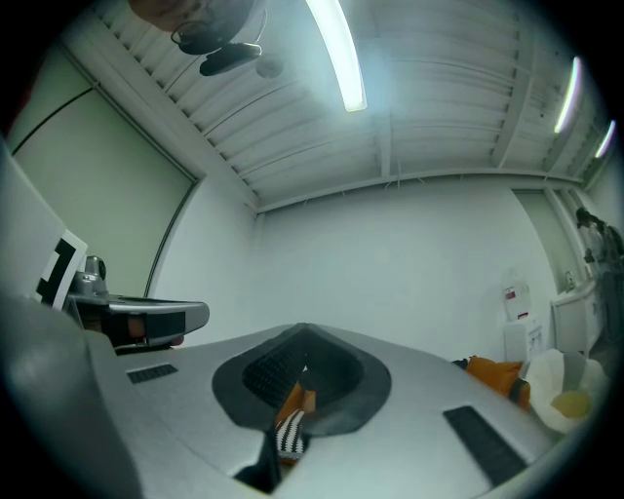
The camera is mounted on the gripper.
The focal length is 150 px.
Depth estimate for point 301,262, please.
176 centimetres

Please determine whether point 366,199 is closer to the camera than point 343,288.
no

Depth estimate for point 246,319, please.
166 centimetres

